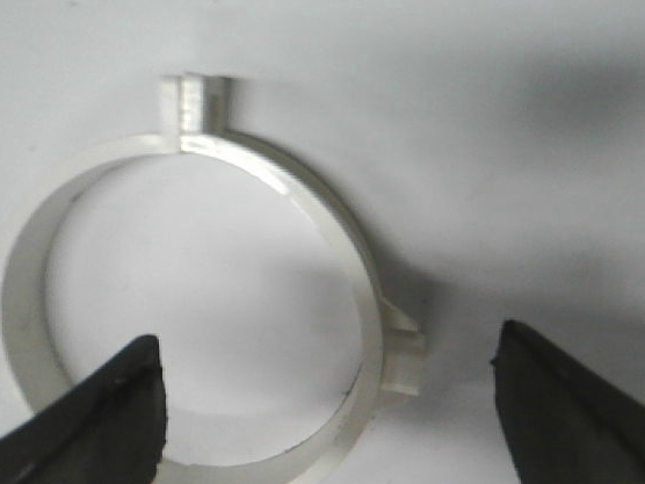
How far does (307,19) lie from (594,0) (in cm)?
7.8

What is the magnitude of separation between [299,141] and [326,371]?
0.075m

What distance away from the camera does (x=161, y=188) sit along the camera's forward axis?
0.599 ft

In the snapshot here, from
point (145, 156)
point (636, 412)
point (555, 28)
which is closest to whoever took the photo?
point (636, 412)

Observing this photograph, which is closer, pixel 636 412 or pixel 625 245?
pixel 636 412

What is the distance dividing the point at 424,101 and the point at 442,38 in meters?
0.018

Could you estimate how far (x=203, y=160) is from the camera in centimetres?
17.8

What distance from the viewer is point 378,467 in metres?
0.193

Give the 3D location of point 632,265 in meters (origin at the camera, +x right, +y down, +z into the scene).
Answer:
(0.089, 0.007, 0.166)

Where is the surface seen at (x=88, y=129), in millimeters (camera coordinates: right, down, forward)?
(-74, -36, 181)

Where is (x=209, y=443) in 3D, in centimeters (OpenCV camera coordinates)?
(-3.9, 6.9, 20.0)

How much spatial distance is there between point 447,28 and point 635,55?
5.1cm

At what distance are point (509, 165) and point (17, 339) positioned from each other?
0.161m

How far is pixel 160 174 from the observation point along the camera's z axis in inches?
7.15

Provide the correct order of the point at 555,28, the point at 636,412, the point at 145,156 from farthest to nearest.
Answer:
1. the point at 145,156
2. the point at 555,28
3. the point at 636,412

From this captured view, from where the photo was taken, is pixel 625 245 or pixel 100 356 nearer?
pixel 625 245

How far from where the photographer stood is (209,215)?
182 mm

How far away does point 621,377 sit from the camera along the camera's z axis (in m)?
0.174

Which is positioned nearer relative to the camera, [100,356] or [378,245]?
[378,245]

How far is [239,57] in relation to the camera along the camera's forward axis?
0.554 feet

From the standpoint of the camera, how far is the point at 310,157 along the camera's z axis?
172 mm

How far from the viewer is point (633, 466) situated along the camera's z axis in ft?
0.229

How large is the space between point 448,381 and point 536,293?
0.127ft
